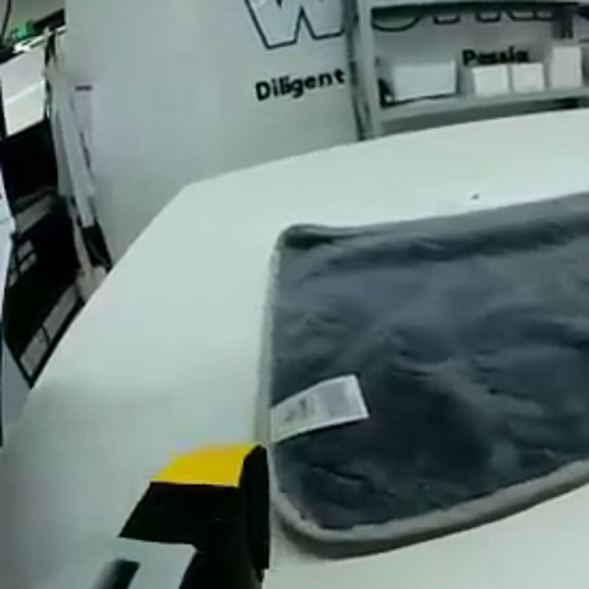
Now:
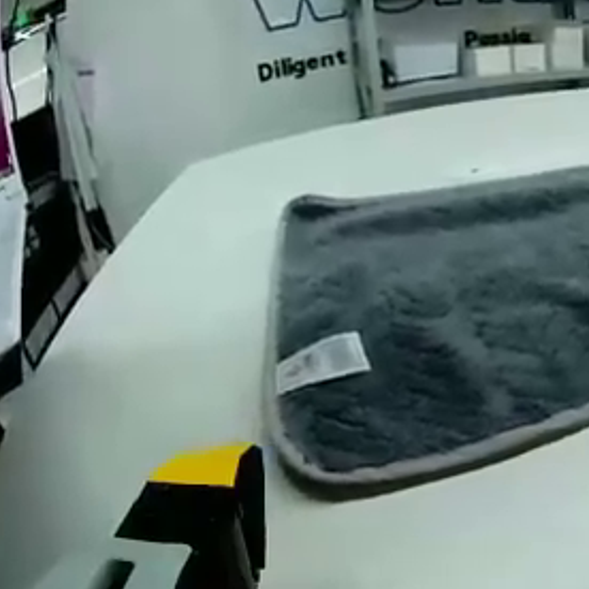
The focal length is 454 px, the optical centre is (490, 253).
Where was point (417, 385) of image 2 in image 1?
[417, 436]
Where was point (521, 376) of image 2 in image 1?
[526, 426]
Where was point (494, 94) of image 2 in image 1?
[492, 115]
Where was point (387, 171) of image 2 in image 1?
[384, 197]
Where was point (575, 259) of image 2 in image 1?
[580, 295]
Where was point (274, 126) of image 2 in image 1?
[272, 146]
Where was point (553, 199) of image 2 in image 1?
[556, 230]
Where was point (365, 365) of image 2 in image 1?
[363, 413]
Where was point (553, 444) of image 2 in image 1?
[560, 498]
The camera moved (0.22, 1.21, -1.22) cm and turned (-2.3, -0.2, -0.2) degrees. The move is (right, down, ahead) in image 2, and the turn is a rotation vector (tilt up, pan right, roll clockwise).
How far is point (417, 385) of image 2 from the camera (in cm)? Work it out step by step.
Same point in image 1: (417, 436)
Lens distortion: too large to triangulate
Depth by eye ~ 21.3 cm
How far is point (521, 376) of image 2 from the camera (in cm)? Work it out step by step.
Same point in image 1: (526, 426)
Lens distortion: too large to triangulate
Depth by eye ~ 21.6 cm
